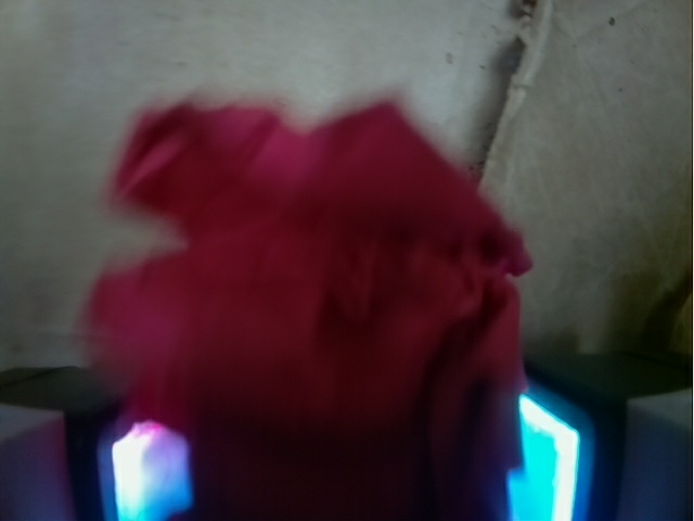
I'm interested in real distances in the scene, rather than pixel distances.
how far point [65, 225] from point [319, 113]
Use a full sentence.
From point [65, 225] to point [319, 113] it is 2.1 inches.
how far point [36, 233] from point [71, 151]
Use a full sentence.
From point [36, 233] to point [71, 151] it is 0.7 inches.
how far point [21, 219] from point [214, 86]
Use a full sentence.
From point [21, 219] to point [214, 86] it is 1.8 inches.
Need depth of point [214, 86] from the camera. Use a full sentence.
From the lens, point [214, 86] is about 2.5 inches away.
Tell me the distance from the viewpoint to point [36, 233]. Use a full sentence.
From where the picture was taken, point [36, 233] is about 2.6 inches away.
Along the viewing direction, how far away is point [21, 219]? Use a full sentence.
From the lens, point [21, 219] is about 2.6 inches away.
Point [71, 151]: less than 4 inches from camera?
Yes.
